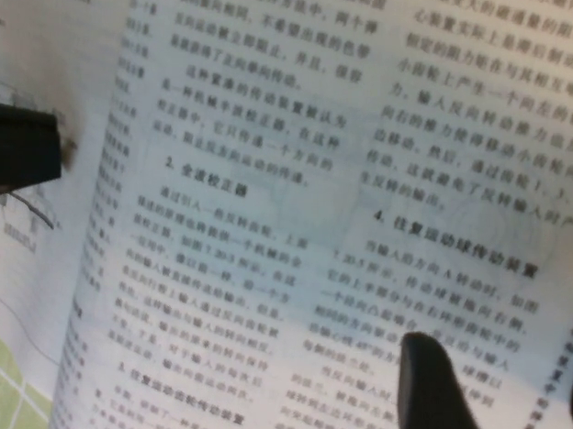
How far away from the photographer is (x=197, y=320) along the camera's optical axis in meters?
0.151

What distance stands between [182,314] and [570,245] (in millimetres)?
97

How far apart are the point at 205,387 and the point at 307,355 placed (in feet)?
0.105

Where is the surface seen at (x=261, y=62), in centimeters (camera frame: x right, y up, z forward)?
(-0.6, 3.7, 13.6)

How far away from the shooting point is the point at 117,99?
0.154 metres

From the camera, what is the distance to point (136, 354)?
0.525 ft

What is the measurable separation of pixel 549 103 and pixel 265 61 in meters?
0.064

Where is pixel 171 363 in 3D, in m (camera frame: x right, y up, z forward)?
(-0.032, -0.042, 0.156)

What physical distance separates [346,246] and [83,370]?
0.306ft

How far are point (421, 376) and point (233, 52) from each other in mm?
88

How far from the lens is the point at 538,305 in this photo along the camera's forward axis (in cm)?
12.4

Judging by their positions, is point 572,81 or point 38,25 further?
point 38,25

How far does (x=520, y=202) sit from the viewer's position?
12.3 centimetres

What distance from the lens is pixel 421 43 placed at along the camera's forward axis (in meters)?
0.125

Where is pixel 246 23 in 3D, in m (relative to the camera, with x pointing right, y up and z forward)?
(-0.010, 0.046, 0.136)

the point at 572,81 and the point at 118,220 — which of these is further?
the point at 118,220

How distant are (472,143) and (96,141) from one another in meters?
0.104

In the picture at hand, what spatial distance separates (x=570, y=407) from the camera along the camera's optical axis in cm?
12.0

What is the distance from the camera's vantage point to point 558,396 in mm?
126

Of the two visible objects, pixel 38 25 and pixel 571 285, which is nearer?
pixel 571 285

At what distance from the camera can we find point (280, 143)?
0.448ft
